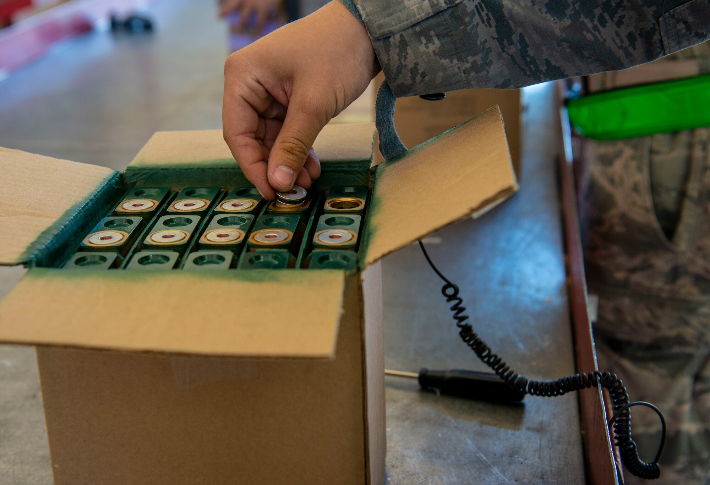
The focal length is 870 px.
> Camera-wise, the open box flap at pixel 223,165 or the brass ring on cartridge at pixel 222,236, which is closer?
the brass ring on cartridge
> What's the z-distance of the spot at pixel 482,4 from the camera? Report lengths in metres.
~0.666 m
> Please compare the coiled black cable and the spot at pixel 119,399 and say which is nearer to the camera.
the spot at pixel 119,399
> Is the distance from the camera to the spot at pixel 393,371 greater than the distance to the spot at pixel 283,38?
yes
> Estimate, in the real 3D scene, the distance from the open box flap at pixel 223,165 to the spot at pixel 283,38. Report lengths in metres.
~0.118 m
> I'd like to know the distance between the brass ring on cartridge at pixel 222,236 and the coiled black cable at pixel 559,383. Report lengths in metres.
~0.305 m
